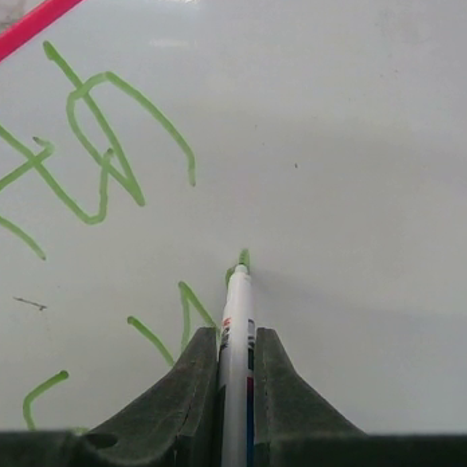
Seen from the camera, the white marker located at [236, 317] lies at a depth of 0.152 m.
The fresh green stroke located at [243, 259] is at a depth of 0.184 m.
